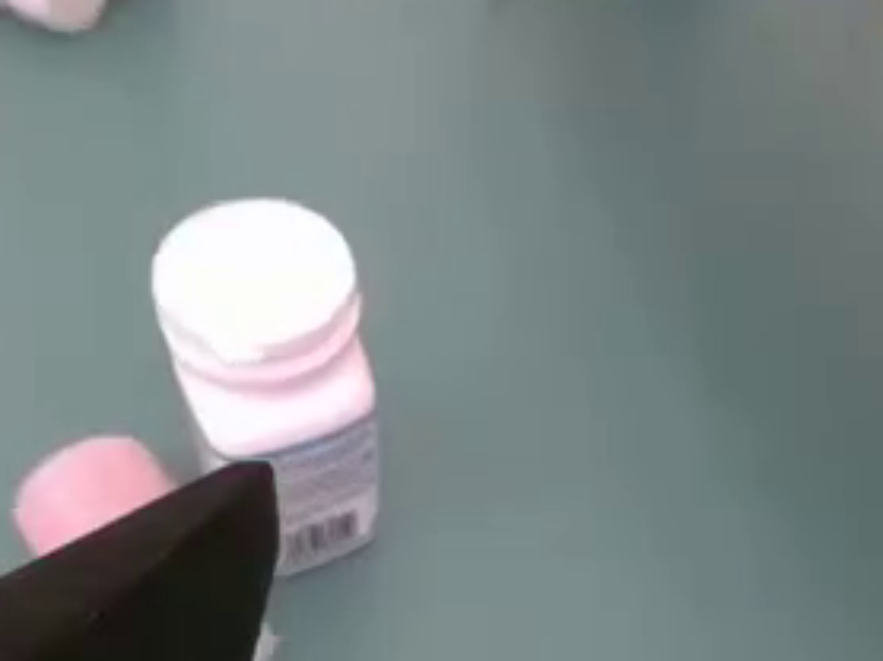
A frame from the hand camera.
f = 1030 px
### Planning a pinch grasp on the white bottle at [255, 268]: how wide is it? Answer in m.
0.036 m

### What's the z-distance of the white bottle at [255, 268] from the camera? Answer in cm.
20.6 cm

